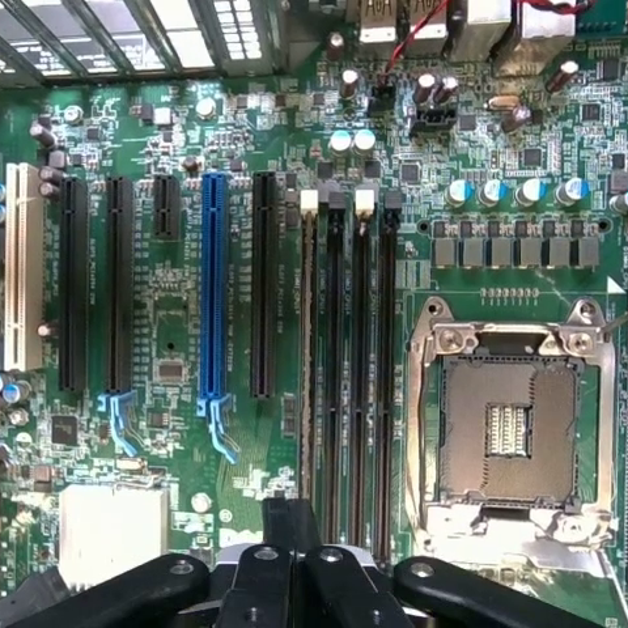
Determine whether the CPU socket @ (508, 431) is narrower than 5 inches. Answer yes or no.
Yes
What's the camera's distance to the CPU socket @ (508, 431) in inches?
7.9
